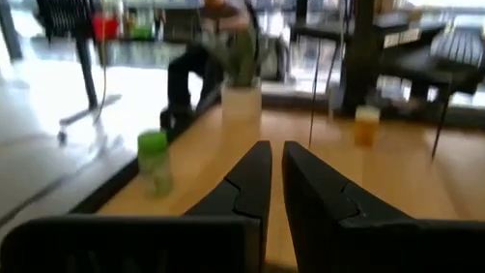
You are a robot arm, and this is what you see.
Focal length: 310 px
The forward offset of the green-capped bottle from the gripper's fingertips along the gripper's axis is 31 centimeters.
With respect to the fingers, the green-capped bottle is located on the left.
